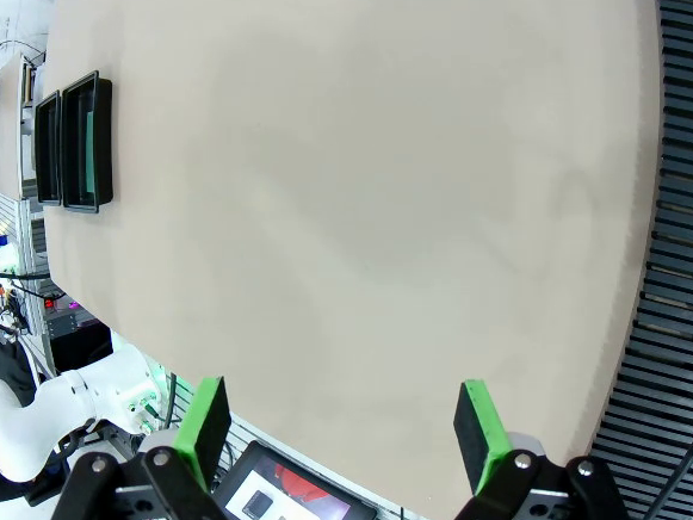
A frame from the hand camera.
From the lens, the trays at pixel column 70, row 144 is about 541 mm away.
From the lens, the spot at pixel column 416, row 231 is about 277 mm away.
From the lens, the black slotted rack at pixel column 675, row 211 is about 167 mm away.
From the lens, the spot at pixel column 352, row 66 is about 278 mm away.
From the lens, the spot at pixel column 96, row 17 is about 482 mm away.
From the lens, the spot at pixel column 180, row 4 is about 370 mm away.
